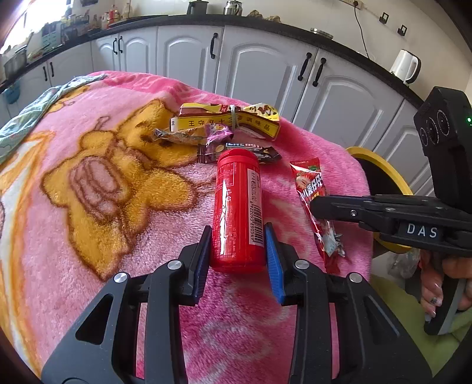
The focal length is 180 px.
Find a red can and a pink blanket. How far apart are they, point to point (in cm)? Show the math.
Red can: at (237, 211), depth ~ 11.0 cm
Pink blanket: at (103, 207), depth ~ 12.4 cm
Difference in the image plane ~ 11.4 cm
Depth difference = 12.4 - 11.0 = 1.4 cm
Total distance = sqrt(difference in the image plane**2 + depth difference**2) = sqrt(11.4**2 + 1.4**2) = 11.5 cm
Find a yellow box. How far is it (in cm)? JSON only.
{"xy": [230, 120], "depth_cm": 20.0}
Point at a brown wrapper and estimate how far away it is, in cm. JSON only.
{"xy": [210, 153], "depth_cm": 17.3}
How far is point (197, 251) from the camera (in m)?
0.09
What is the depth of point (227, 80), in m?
0.72
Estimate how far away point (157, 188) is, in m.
0.15
